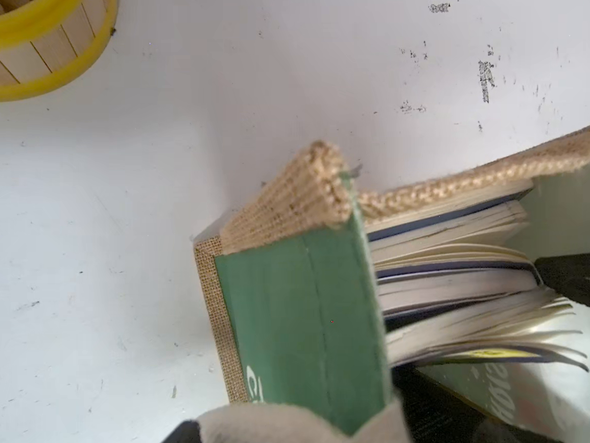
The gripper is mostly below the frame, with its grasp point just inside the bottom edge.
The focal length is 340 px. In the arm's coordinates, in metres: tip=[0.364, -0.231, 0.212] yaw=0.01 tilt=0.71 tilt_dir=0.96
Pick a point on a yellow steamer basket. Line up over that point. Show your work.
Yellow steamer basket: pixel (8, 57)
Spot straight below the gripper: (225, 332)
Error right in the image ≈ -0.124 m
Error up in the image ≈ 0.154 m
Image right, in the arm's axes = (cos(yaw), sin(yaw)) = (cos(0.01), sin(0.01)) = (1.000, 0.010)
Image up, in the arm's axes = (-sin(yaw), cos(yaw)) = (-0.010, 1.000)
Move = error right × image right + error up × image up = -0.124 × (1.000, 0.010) + 0.154 × (-0.010, 1.000) = (-0.126, 0.153) m
Goal = tip + move = (0.364, -0.231) + (-0.126, 0.153) = (0.238, -0.078) m
Length of the move = √((-0.126)² + 0.153²) = 0.198 m
Lined up to begin with (within 0.02 m)? 0.198 ≥ 0.02, so no
